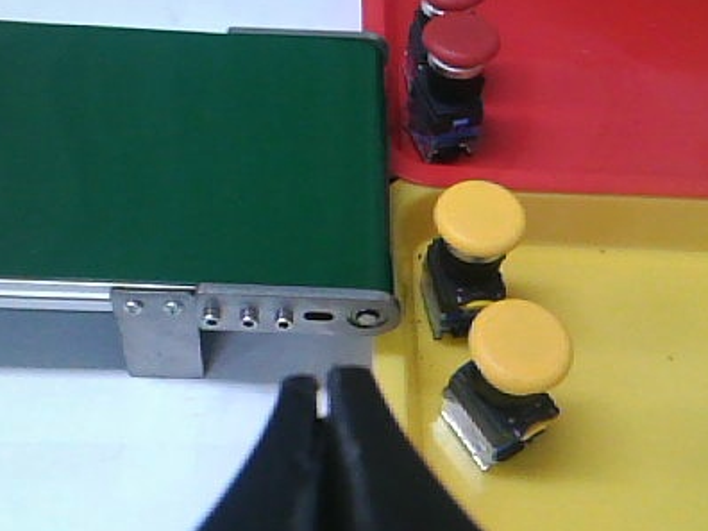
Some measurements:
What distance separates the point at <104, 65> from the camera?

40.3 centimeters

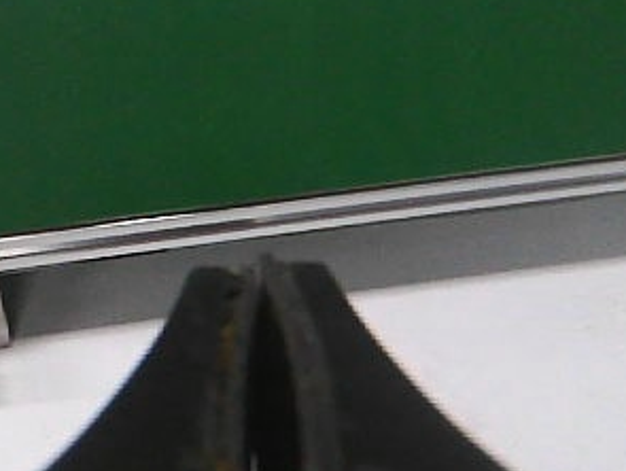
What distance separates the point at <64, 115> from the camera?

40.6 centimeters

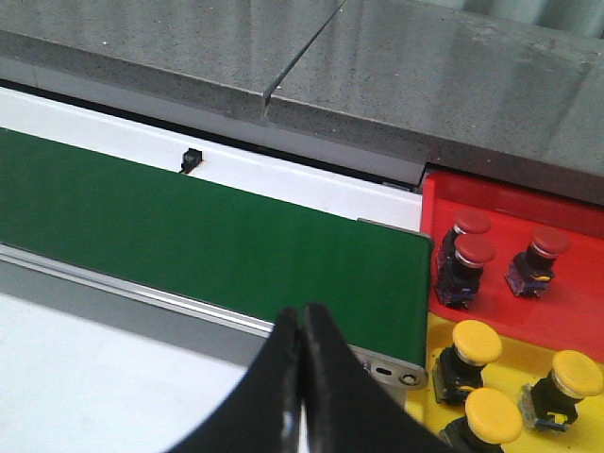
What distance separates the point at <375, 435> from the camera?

6.3 centimeters

